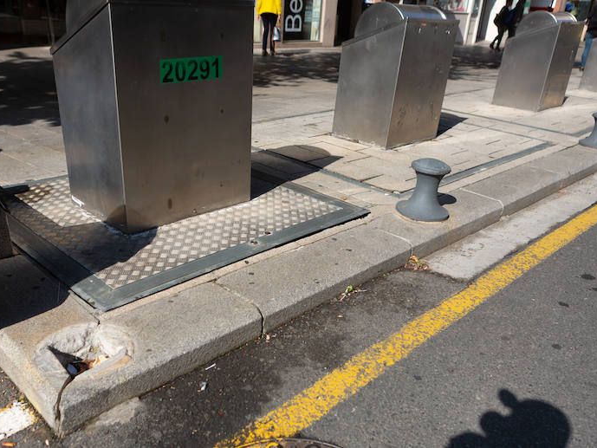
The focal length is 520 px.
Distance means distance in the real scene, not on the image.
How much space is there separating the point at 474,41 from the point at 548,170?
20.5 meters

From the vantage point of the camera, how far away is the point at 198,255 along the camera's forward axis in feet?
10.9

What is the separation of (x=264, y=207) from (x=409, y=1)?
17.7m

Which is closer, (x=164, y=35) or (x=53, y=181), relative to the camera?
(x=164, y=35)

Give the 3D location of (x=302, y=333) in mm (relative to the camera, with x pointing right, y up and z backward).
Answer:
(23, -609, -2902)

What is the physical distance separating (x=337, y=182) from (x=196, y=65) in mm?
1933

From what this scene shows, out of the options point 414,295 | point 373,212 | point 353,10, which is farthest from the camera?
point 353,10

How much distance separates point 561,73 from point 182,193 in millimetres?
7849

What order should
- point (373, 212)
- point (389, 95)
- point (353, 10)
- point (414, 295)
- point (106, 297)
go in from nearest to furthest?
point (106, 297)
point (414, 295)
point (373, 212)
point (389, 95)
point (353, 10)

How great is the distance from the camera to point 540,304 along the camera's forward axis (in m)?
3.33

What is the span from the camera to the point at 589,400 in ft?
8.21

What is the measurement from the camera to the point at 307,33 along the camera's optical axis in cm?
1797

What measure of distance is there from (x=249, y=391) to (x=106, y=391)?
0.65 metres

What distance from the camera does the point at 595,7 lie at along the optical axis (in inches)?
510

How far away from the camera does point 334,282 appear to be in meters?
3.18

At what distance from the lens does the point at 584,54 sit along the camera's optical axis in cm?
1369

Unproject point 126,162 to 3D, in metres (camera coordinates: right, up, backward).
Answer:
(-1.11, 0.40, -3.32)

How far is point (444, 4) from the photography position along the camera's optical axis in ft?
73.2

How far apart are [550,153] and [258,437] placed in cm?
552

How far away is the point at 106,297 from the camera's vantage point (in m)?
2.78

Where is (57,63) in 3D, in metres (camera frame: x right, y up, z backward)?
(-1.67, 1.11, -3.54)

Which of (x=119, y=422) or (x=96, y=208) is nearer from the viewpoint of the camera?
(x=119, y=422)

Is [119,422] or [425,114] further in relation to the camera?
[425,114]
